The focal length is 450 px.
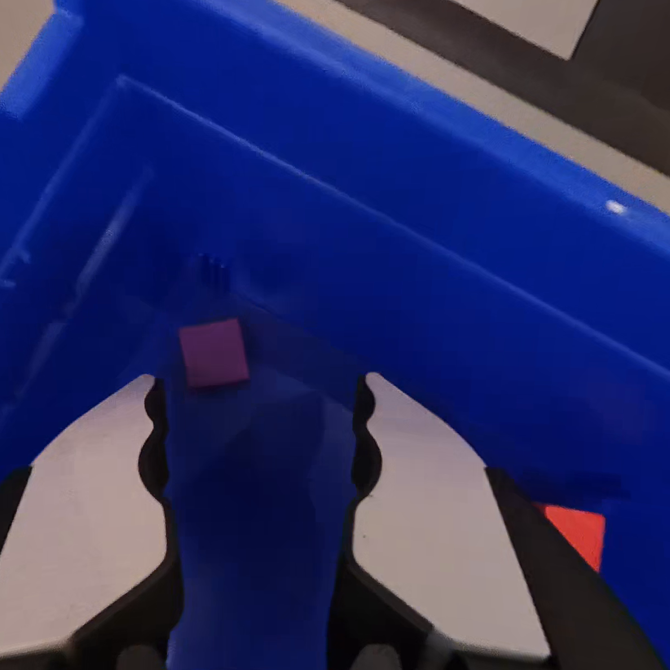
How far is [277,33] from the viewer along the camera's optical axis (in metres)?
0.08

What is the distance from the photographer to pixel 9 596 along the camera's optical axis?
0.176 ft

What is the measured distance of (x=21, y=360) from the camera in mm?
97

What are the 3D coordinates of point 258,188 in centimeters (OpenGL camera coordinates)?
(-1.9, 3.3, -11.2)

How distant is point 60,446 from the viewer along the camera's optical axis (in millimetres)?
85

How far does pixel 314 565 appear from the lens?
151mm

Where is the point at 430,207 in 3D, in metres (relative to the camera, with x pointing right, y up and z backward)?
(0.017, 0.023, -0.096)

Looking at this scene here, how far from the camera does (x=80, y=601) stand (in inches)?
2.16

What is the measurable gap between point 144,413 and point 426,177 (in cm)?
7.5

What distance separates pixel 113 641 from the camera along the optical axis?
0.05m

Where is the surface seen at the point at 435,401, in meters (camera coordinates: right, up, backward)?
(0.035, -0.027, -0.173)

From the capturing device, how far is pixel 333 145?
0.304 feet

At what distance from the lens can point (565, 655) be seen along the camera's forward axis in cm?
5.8

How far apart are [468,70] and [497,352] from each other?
138mm
